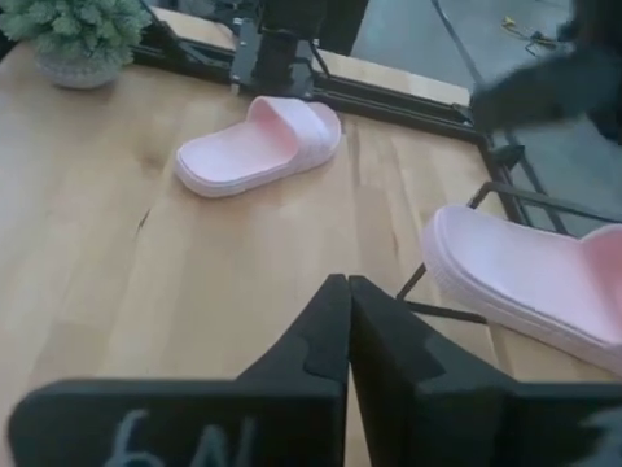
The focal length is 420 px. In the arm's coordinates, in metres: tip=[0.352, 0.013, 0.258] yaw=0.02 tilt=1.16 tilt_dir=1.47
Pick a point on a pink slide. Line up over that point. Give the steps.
Pink slide: pixel (283, 142)
Going straight down, the gripper lands: below the picture
Gap right in the picture ≈ 0.014 m
Gap up in the picture ≈ 0.384 m
Picture right, in the arm's axes = (cos(yaw), sin(yaw)) = (cos(0.02), sin(0.02)) = (1.000, 0.020)
Picture up, in the arm's axes = (-sin(yaw), cos(yaw)) = (-0.020, 1.000)
Move = gap right · picture right + gap up · picture up = 0.014 · (1.000, 0.020) + 0.384 · (-0.020, 1.000) = (0.006, 0.384) m
Target = tip + move = (0.352, 0.013) + (0.006, 0.384) = (0.358, 0.397) m
Length of the move = √(0.006² + 0.384²) = 0.384 m
Lined up already (within 0.02 m)? 0.384 ≥ 0.02, so no
